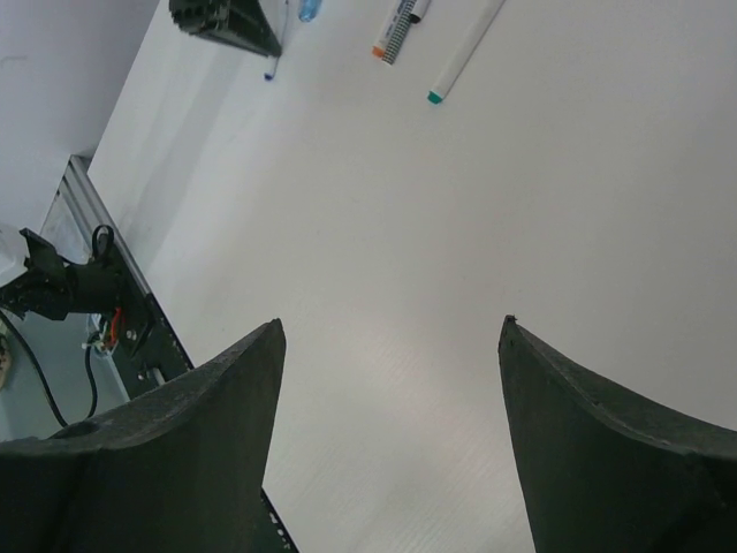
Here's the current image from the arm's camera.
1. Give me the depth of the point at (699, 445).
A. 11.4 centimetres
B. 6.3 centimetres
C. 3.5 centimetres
B. 6.3 centimetres
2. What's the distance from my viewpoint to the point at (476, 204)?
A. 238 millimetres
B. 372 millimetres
B. 372 millimetres
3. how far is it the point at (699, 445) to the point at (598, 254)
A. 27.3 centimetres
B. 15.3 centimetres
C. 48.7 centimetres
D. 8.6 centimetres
A. 27.3 centimetres
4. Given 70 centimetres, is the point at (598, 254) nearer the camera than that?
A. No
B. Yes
B. Yes
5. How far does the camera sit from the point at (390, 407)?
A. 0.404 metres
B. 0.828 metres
A. 0.404 metres
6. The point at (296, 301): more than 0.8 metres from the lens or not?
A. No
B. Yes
A. No
